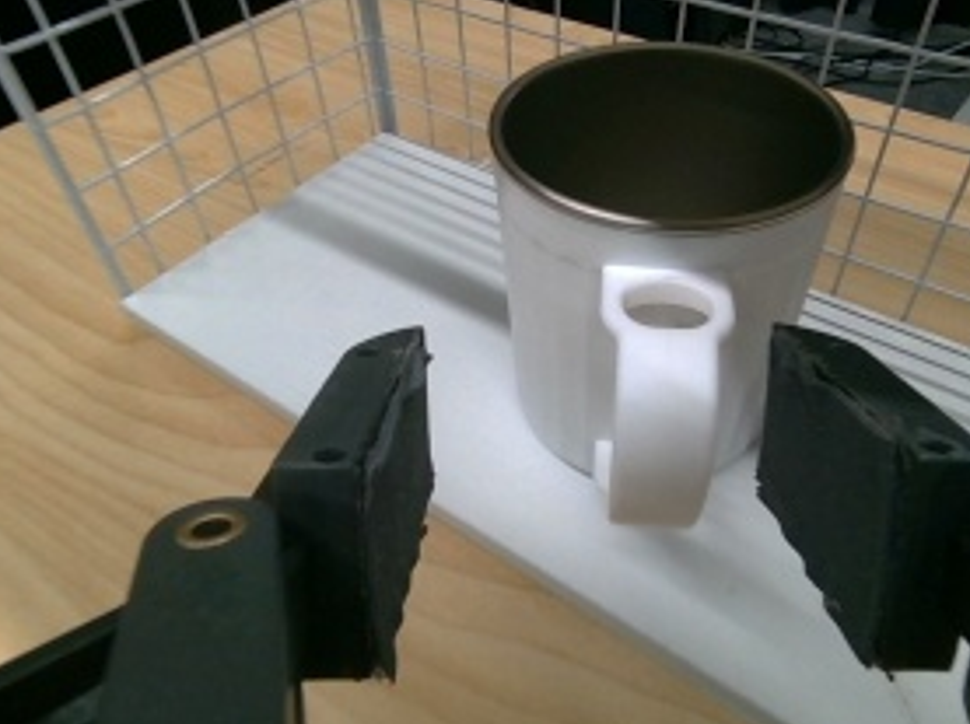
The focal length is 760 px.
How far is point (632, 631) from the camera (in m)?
0.202
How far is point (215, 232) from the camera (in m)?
0.352
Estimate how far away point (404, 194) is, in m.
0.341
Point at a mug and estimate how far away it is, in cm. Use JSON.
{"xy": [674, 145], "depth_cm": 23.7}
